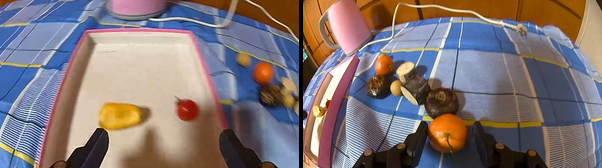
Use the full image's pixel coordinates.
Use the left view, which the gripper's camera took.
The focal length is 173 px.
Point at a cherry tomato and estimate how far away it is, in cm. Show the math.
Location: (187, 109)
Endpoints: (176, 108), (199, 111)
Apparent size = sqrt((199 - 176)**2 + (111 - 108)**2) = 23 px
Real size ~ 2.7 cm
Depth = focal length * real size / apparent size = 173 * 2.7 / 23 = 20.3 cm
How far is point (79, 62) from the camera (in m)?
0.240
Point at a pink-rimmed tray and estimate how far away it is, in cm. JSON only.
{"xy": [201, 59], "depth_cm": 24.9}
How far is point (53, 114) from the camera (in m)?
0.161
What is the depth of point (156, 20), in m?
0.364
